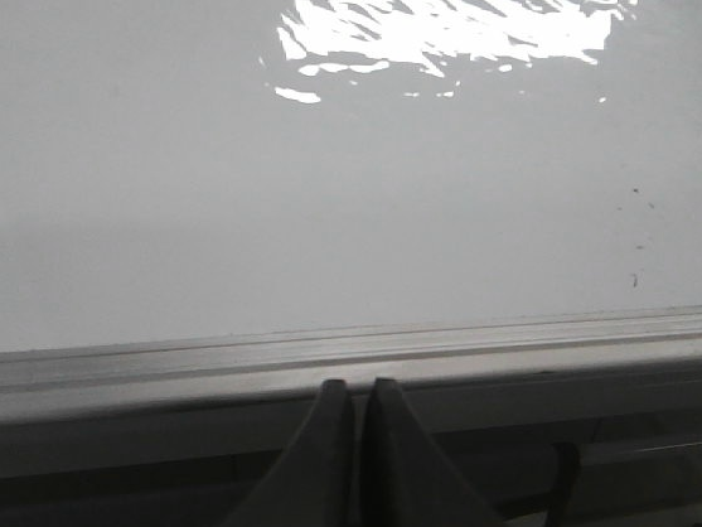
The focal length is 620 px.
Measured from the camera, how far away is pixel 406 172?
0.196 meters

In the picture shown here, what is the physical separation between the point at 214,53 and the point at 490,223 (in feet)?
0.332

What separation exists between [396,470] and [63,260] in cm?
13.3

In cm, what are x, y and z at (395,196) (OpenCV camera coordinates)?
(1.4, -2.1, 19.4)

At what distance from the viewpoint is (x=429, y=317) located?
19.2 centimetres

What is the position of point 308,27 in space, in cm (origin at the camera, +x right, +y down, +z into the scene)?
(-1.4, -7.5, 19.7)

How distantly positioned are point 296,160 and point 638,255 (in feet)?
0.379

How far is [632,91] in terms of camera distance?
21.1 centimetres

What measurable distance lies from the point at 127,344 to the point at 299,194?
65 mm

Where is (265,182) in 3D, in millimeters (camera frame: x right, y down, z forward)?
(-26, -25, 189)

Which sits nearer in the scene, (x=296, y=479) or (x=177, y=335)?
(x=296, y=479)

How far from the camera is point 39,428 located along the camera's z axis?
6.44 inches

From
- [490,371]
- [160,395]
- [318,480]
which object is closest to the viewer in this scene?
[318,480]

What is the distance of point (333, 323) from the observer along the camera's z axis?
187mm

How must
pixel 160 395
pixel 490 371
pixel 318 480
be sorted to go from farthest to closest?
pixel 490 371, pixel 160 395, pixel 318 480

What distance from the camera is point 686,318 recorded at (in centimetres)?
20.3

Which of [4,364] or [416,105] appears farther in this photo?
[416,105]

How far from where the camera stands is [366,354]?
187 mm

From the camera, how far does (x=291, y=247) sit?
18.8 cm

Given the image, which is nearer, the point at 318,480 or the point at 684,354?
the point at 318,480

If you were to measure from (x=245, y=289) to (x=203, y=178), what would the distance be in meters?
0.036

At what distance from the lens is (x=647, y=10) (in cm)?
21.5

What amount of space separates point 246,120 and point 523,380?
4.57 inches
